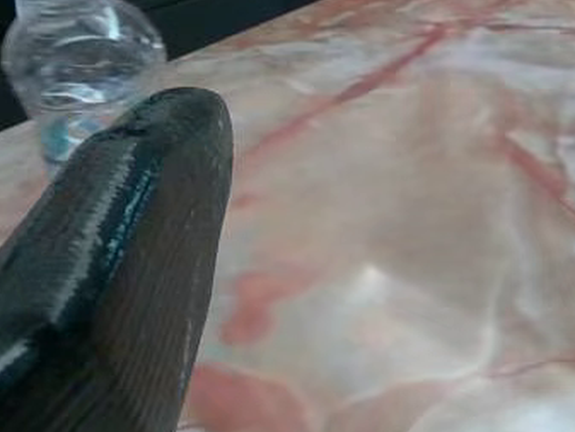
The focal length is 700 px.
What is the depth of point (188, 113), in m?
0.08
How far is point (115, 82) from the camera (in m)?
0.23
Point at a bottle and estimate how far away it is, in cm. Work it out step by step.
Location: (70, 35)
Opposite edges: (4, 69), (138, 9)
Size in the image = √((138 - 4)² + (69 - 9)²) = 147 px
Physical size ≈ 4.7 cm
Distance from the camera = focal length × physical size / size in the image = 700 × 4.7 / 147 = 22.4 cm
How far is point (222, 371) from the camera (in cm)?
23.5
